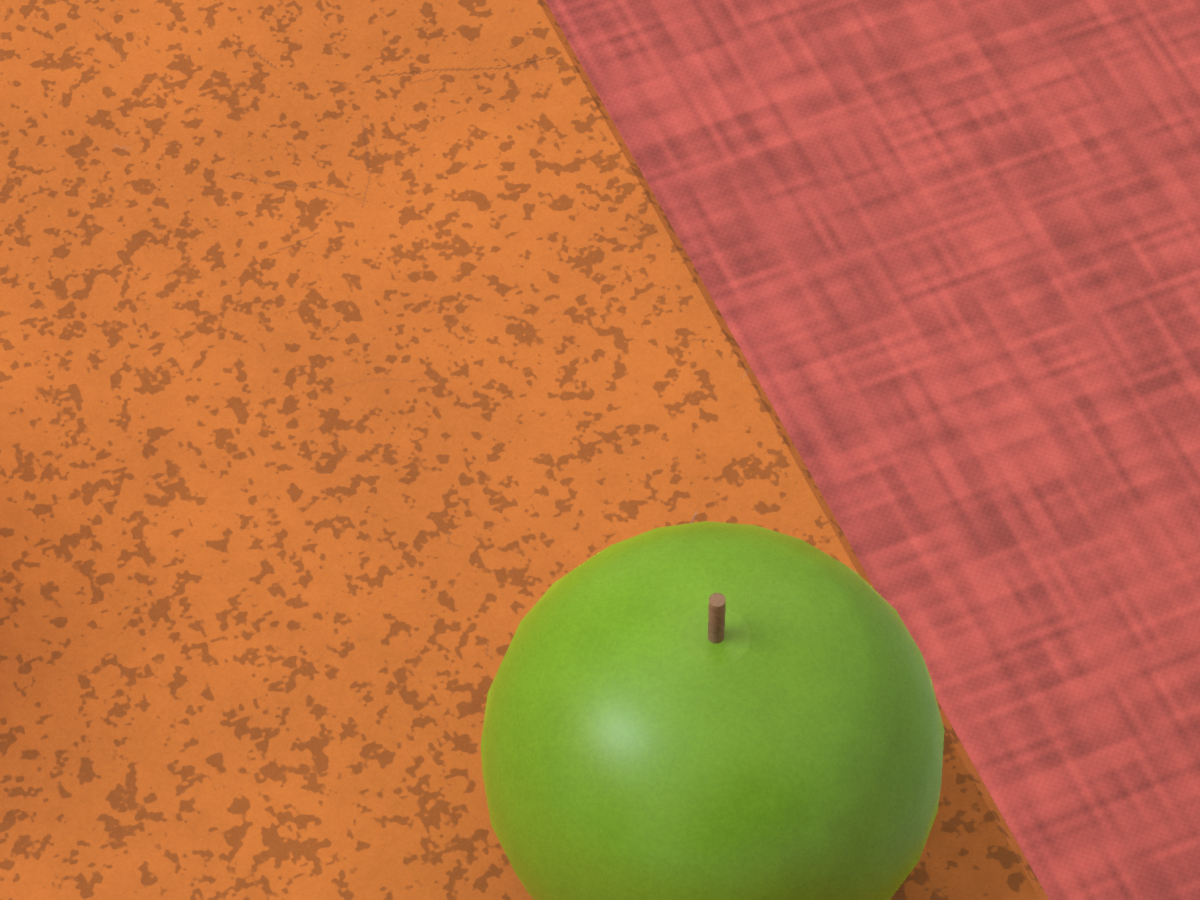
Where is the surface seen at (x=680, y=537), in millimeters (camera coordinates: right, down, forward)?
(13, 14, 629)

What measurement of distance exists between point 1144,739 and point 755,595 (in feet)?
2.66

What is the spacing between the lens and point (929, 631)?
143.2 cm

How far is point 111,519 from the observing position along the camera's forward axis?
2.315 ft

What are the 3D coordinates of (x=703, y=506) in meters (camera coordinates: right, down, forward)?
(0.018, 0.010, 0.707)

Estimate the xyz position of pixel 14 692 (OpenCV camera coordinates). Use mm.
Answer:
(-99, 41, 685)

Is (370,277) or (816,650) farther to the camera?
(370,277)

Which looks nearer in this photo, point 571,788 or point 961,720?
point 571,788

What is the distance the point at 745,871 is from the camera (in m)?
0.61

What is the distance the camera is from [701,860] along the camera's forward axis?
60.5cm

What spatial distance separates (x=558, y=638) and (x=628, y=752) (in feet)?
0.08

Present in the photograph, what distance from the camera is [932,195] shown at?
1547 millimetres

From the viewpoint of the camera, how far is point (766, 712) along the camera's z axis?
1.986 ft

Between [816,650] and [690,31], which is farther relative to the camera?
[690,31]

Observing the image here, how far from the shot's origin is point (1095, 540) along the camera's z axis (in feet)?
4.77

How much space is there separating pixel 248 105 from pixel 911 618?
2.326 ft

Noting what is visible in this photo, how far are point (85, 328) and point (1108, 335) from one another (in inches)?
32.59

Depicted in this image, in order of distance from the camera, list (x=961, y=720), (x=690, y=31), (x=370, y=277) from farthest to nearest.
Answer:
(x=690, y=31), (x=961, y=720), (x=370, y=277)

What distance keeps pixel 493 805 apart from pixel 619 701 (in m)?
0.03

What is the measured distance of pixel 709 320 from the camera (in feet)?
2.40

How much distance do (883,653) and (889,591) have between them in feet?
2.71

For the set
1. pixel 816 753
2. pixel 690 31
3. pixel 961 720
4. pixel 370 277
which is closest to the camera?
pixel 816 753

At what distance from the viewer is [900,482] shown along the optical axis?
1.47 m
